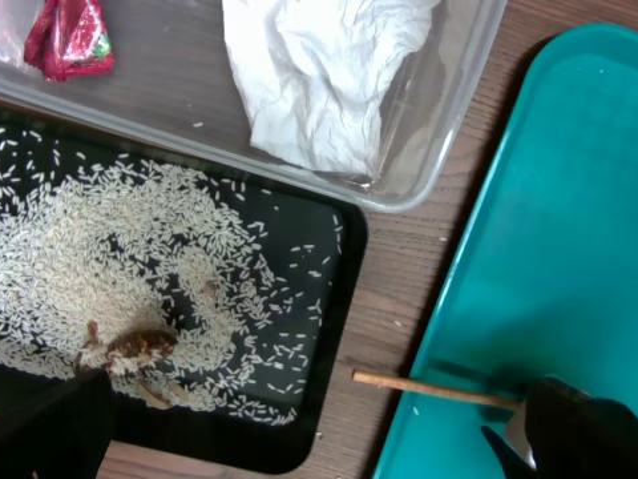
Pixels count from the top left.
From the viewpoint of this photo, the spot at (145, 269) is 12 in away.
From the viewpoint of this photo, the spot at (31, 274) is 12 in away.
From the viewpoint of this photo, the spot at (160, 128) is 11 in away.
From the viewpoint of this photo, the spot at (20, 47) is 11 in away.
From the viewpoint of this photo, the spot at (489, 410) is 12 in away.
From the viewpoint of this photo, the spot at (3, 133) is 11 in away.
